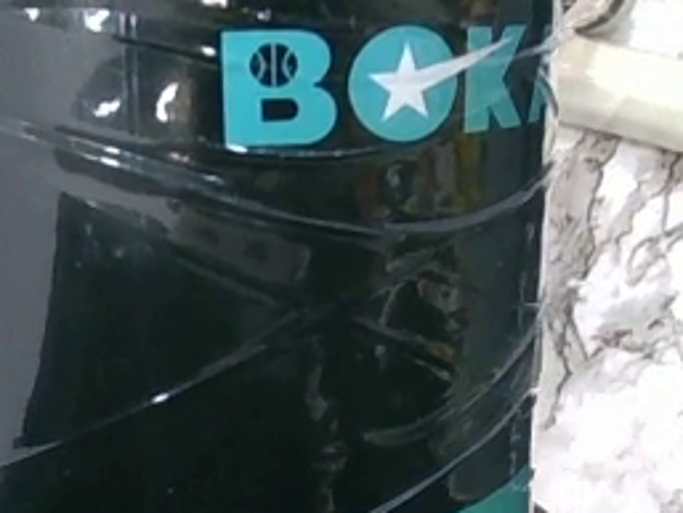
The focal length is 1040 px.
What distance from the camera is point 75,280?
0.078m

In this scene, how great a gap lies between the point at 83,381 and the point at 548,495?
239 mm

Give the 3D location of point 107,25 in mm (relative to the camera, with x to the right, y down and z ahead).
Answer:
(-16, -16, 73)

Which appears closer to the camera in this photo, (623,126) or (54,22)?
(54,22)

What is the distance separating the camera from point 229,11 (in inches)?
2.91

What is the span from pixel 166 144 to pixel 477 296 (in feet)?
0.093

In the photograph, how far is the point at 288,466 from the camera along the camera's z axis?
0.081 meters

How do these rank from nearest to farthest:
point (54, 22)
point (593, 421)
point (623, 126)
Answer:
1. point (54, 22)
2. point (593, 421)
3. point (623, 126)

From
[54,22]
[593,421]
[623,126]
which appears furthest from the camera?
[623,126]

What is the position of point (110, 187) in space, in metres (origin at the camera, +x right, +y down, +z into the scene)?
(-0.017, -0.005, 0.076)

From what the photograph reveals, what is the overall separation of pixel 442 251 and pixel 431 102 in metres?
0.012

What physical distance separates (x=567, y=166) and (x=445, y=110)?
0.861 feet

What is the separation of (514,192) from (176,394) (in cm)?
3.2

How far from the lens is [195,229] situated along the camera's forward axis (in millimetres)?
77

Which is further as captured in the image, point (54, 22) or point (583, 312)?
point (583, 312)

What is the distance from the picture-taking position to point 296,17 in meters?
0.075

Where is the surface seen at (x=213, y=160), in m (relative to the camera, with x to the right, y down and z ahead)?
(-0.009, -0.007, 0.076)

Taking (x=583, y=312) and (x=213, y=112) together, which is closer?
(x=213, y=112)

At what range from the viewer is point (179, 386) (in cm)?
7.9

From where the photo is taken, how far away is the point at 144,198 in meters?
0.076

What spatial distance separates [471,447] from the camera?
0.292 ft

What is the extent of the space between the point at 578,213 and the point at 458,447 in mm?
250

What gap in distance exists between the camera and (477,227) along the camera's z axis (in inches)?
3.35
